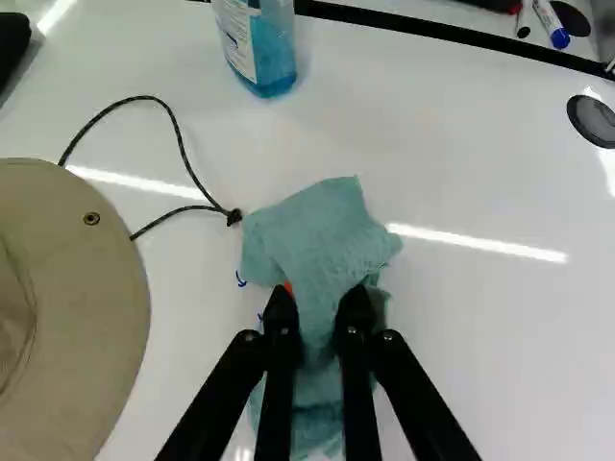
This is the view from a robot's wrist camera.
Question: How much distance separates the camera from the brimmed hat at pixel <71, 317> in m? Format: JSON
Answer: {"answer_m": 0.179}

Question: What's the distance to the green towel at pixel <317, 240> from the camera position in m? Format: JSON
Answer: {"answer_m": 0.146}

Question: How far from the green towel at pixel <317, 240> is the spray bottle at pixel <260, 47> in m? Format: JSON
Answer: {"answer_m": 0.201}

